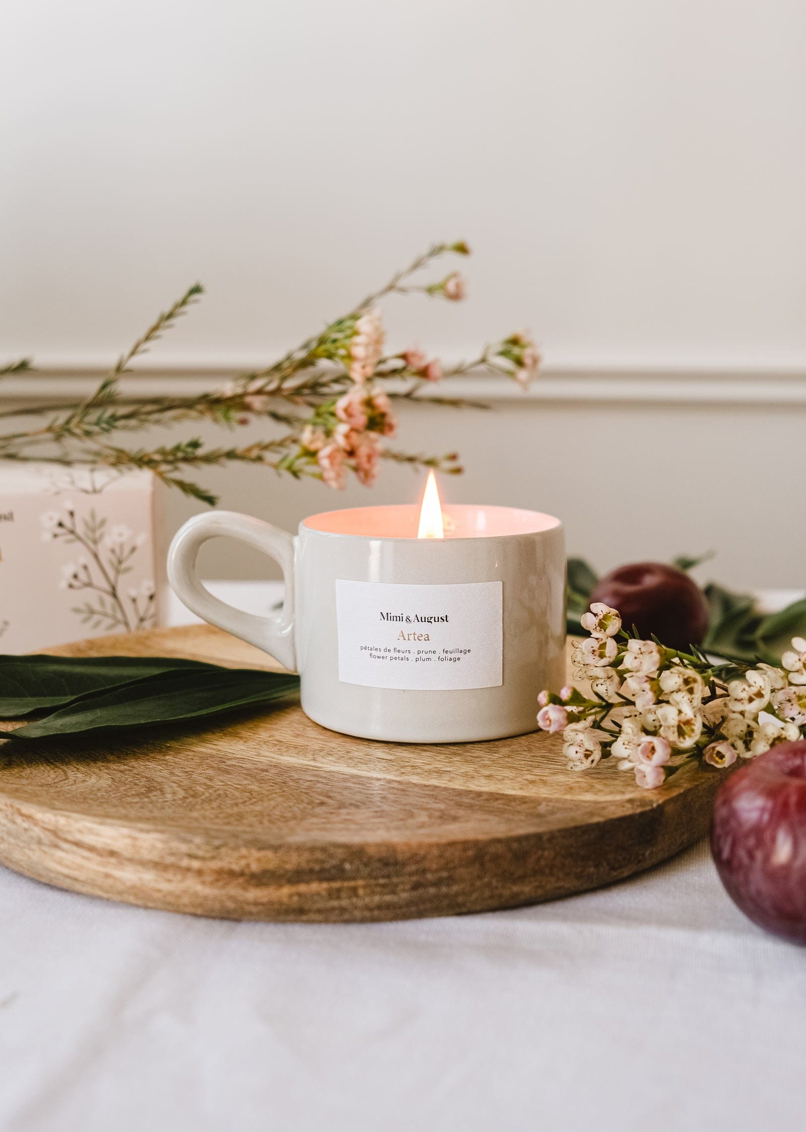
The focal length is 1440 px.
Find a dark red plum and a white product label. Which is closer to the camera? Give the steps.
Dark red plum: at (657, 602), depth ≈ 62.2 cm
White product label: at (420, 635), depth ≈ 46.0 cm
Depths: 46.0 < 62.2
Answer: white product label
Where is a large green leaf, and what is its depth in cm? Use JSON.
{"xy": [163, 702], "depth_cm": 48.8}
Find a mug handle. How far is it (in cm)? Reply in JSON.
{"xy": [221, 610], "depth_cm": 51.9}
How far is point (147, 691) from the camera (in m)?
0.49
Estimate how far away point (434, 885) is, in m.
0.39
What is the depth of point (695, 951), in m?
0.39
